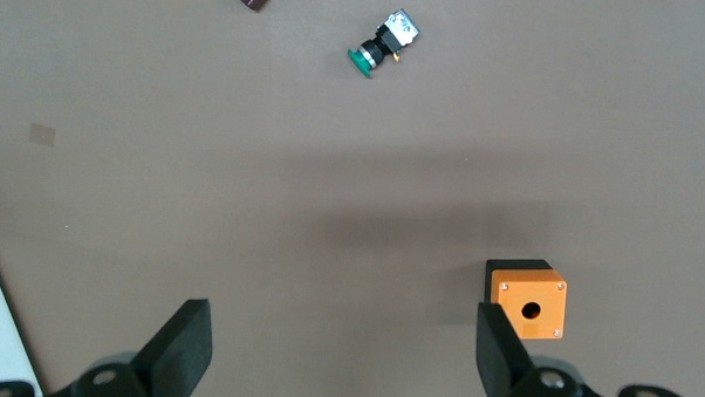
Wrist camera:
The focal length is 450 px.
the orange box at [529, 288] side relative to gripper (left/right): right
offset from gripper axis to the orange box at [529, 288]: right 0.186 m and down 0.140 m
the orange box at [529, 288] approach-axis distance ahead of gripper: 0.330 m
